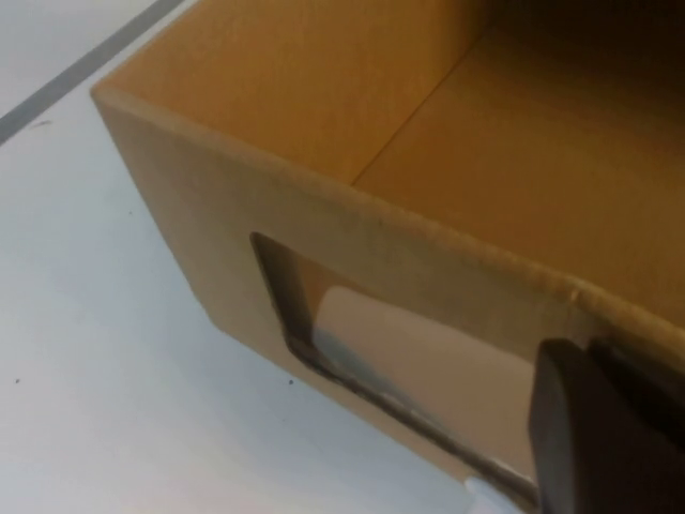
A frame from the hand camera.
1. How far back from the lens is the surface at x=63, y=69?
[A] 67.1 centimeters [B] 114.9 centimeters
A
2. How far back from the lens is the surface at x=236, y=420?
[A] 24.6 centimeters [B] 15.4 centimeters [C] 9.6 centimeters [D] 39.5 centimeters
D
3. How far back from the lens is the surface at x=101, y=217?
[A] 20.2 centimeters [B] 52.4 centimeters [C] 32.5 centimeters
B
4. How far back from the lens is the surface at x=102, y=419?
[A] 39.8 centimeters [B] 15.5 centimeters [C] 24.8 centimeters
A
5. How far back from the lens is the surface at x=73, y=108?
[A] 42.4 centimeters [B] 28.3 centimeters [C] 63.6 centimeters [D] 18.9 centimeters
C
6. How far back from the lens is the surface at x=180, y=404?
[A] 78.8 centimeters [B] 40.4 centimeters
B
